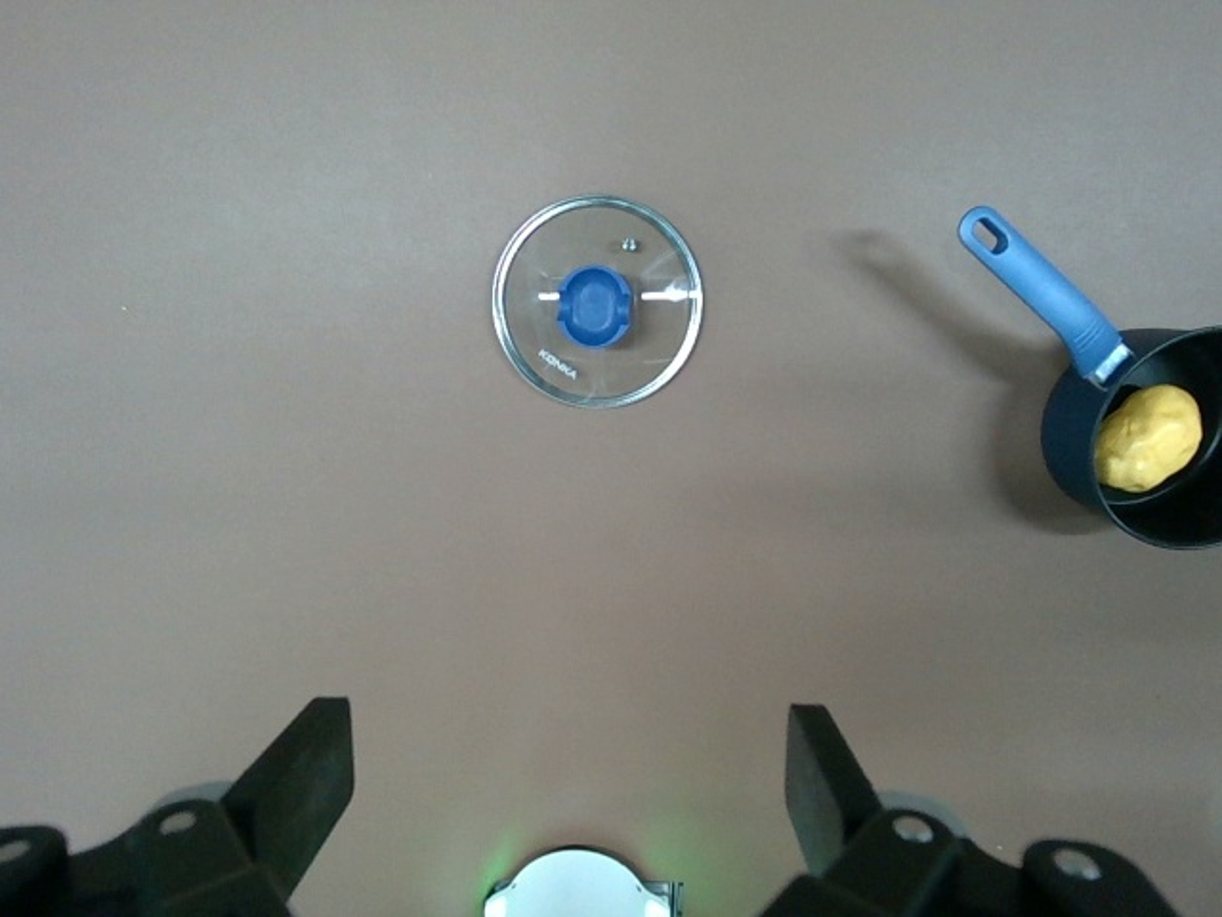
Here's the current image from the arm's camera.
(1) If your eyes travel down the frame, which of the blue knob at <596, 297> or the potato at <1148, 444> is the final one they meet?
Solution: the potato
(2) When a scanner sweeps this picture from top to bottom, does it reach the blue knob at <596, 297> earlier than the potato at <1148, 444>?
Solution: yes
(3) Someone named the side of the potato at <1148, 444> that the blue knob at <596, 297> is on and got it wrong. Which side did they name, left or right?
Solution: right
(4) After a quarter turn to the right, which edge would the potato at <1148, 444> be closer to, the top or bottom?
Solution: bottom
